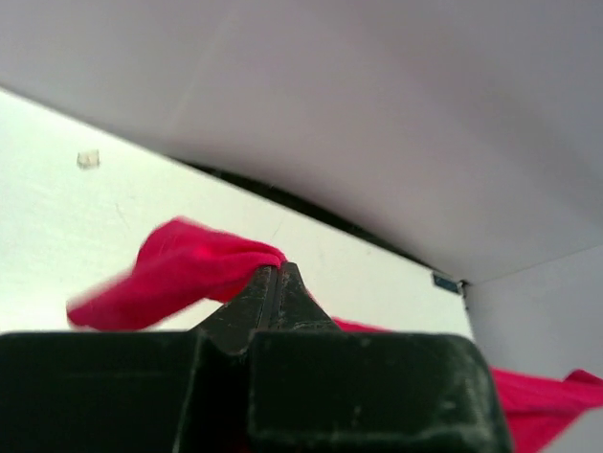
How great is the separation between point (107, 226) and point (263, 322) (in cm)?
42.0

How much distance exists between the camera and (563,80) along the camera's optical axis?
47.1 cm

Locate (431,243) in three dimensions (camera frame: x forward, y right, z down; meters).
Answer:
(0.819, 0.281, 0.037)

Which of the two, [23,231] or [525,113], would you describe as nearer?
[23,231]

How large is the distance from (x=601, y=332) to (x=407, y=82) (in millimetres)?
644

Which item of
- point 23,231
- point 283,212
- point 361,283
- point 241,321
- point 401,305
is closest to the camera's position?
point 241,321

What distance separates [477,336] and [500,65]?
0.682 m

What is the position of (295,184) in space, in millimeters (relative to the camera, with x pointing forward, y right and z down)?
(667, -11, -74)

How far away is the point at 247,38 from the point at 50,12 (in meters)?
0.203

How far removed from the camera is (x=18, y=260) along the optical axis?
0.370m

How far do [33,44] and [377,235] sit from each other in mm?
644

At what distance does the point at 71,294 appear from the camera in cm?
38.7

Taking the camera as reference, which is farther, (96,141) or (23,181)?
(96,141)

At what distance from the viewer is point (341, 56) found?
1.471 feet

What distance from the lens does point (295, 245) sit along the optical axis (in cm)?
62.5

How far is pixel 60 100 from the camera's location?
1.522 ft

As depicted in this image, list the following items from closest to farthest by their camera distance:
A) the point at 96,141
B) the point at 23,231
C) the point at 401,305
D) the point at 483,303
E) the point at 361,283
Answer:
the point at 23,231, the point at 96,141, the point at 361,283, the point at 401,305, the point at 483,303

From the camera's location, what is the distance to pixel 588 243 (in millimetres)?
770

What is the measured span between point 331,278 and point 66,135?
441 millimetres

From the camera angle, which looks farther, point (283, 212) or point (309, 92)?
point (283, 212)

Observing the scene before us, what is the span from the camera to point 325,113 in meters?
0.524

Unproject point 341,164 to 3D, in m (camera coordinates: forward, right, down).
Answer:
(0.620, 0.065, -0.102)

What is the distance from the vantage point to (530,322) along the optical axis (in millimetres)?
834
